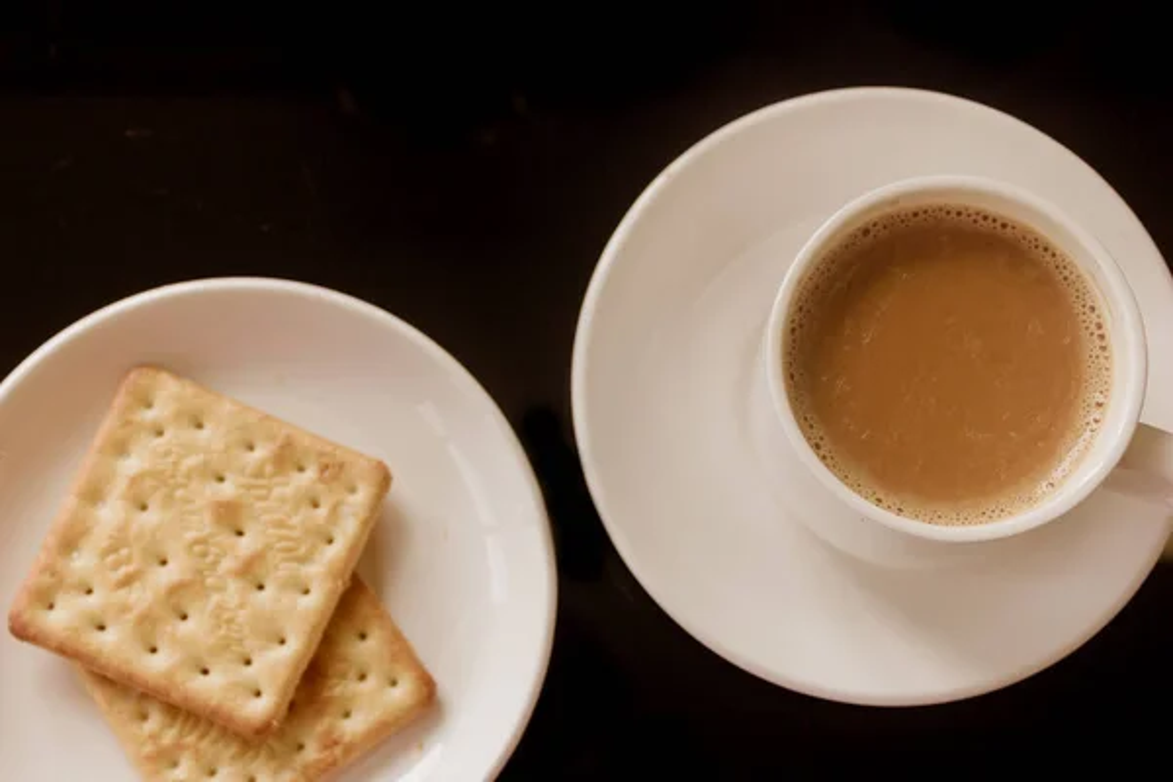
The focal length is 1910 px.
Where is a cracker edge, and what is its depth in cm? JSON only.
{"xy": [133, 675], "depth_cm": 44.5}
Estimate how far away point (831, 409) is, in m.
0.428
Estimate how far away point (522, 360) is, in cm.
48.2
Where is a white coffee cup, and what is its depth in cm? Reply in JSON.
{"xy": [1121, 348], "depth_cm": 41.4}
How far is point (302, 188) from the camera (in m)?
0.482
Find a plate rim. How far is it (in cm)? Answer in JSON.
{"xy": [583, 374], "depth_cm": 42.6}
